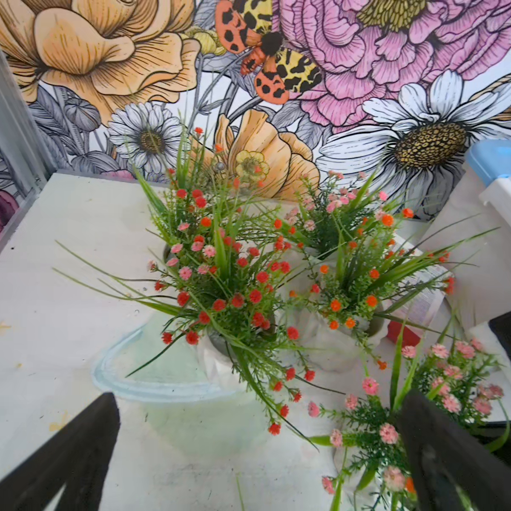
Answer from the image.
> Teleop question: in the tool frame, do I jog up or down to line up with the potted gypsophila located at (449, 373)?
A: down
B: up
A
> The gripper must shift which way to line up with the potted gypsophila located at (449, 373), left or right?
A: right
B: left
A
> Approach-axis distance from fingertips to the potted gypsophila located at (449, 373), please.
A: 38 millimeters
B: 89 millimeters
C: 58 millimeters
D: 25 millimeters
B
